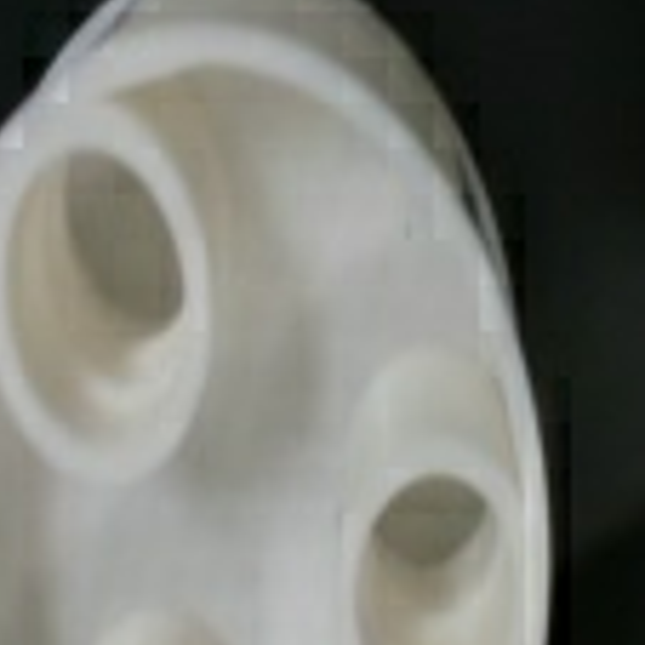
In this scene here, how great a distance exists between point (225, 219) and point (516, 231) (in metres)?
0.05

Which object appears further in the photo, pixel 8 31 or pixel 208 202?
pixel 8 31

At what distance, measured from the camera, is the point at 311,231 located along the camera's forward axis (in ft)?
0.48

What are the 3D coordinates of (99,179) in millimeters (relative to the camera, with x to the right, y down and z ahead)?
(-35, -13, 146)

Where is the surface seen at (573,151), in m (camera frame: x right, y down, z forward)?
(0.043, -0.017, 0.152)

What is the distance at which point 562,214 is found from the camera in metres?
0.15

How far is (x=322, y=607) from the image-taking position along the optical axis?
0.532 feet

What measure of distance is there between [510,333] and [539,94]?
33 mm

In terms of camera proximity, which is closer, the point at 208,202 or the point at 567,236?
the point at 208,202

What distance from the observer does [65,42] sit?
0.15 metres

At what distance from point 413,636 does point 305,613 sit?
0.02m

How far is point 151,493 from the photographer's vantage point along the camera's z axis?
0.16 metres

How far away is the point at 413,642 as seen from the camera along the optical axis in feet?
0.49

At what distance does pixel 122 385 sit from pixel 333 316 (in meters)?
0.03

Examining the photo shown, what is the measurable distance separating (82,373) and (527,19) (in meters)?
0.08

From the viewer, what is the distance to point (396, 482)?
0.13 meters

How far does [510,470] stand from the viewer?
132mm

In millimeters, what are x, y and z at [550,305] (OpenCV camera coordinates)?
(41, -2, 158)

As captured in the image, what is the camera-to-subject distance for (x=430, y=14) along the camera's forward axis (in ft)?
0.49

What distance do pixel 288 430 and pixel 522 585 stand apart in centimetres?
4.3
